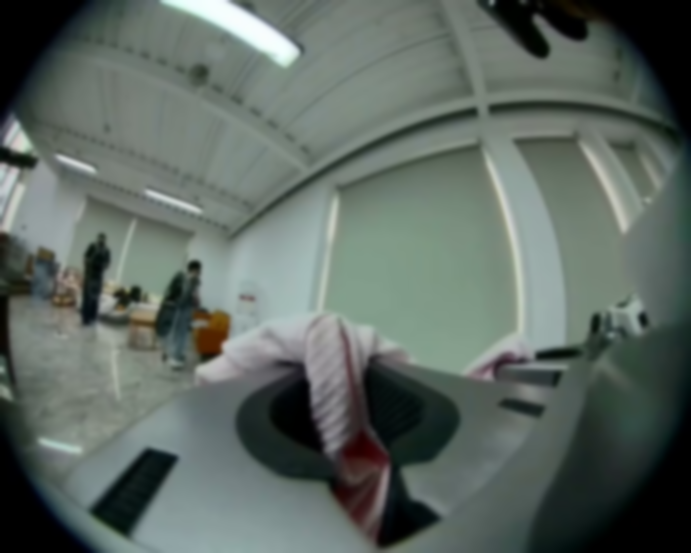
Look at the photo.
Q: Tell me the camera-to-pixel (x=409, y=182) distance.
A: 1.30 m
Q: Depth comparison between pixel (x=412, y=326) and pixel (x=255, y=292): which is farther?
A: Pixel (x=255, y=292)
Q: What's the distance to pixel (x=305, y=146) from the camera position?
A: 1.62 m
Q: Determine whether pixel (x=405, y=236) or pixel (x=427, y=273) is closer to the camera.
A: Pixel (x=427, y=273)
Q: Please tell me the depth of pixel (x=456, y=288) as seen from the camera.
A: 0.93 m
